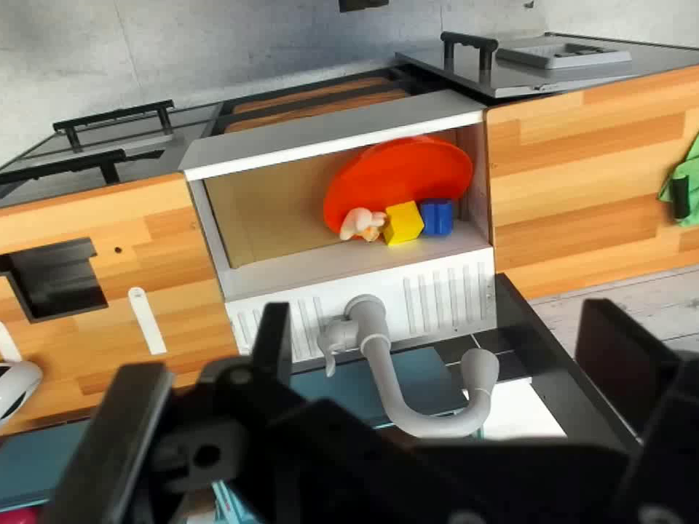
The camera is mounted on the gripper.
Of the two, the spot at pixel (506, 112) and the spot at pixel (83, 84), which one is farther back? The spot at pixel (83, 84)
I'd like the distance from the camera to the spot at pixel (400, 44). 109.0 centimeters
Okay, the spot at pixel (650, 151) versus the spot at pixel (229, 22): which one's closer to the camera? The spot at pixel (650, 151)
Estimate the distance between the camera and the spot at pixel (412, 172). 64.0 centimeters
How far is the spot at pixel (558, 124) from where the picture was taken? 59.6 centimeters
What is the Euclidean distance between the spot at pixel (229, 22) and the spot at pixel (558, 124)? 72.2 centimeters
